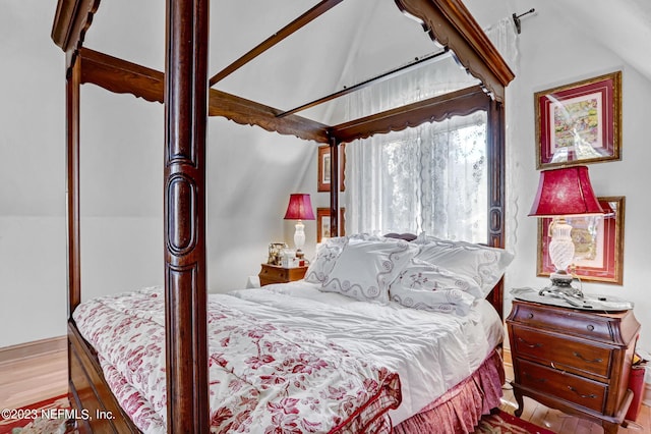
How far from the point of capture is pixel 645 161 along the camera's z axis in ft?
6.98

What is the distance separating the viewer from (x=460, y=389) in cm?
168

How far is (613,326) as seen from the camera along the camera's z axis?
1.66m

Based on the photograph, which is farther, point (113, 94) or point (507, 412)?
point (113, 94)

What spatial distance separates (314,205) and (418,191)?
55.7 inches

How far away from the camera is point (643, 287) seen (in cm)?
214

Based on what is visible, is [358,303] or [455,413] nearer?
[455,413]

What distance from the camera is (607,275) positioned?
2.25 m

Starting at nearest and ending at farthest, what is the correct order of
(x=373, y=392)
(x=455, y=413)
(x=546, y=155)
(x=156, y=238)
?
(x=373, y=392)
(x=455, y=413)
(x=546, y=155)
(x=156, y=238)

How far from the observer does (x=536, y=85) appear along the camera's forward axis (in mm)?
2566

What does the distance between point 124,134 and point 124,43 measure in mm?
731

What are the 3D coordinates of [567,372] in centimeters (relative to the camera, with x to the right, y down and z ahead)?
(125, 80, 181)

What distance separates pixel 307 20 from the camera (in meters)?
1.60

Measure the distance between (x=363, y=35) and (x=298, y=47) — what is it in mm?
843

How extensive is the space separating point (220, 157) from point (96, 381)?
7.95ft

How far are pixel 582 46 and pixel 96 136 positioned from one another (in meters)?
3.56

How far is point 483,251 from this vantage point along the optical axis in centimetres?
228

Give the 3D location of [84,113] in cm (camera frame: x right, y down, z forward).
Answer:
(-176, -75, 256)

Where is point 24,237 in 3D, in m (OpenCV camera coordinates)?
(-2.41, 0.17, 2.82)

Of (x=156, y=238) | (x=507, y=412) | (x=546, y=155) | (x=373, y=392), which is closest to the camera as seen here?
(x=373, y=392)

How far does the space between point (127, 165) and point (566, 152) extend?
3412 millimetres

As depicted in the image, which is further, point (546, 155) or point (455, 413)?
point (546, 155)

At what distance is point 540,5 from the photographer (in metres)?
2.50
